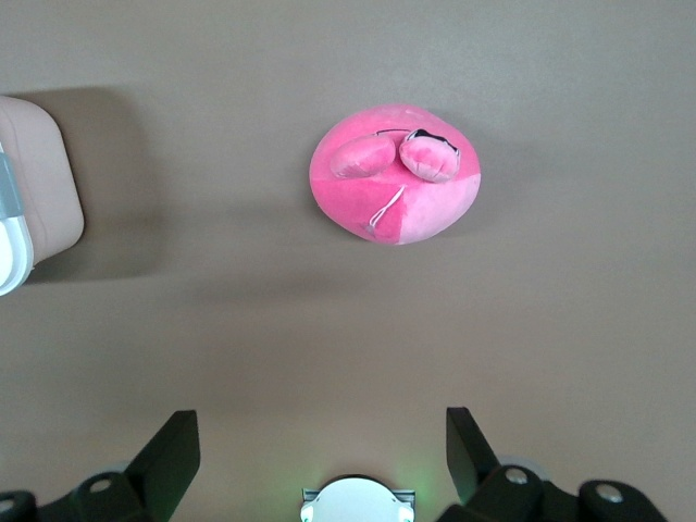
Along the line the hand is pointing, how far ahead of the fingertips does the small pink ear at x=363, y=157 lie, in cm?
Around 20.5 centimetres forward.

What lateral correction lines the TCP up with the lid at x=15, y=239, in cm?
33.8 centimetres to the left, approximately.

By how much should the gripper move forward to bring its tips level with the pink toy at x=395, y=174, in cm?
24.4 centimetres.

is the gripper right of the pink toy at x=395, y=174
No

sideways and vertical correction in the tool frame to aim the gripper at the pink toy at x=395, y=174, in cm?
To line the gripper up with the pink toy at x=395, y=174 in its own frame, it should move 5.5 centimetres to the right and 11.5 centimetres up.

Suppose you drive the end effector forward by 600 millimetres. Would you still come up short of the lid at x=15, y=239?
No

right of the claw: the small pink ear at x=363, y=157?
Yes

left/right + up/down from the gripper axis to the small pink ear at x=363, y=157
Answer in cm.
Shift 2.4 centimetres to the right and 12.5 centimetres up.

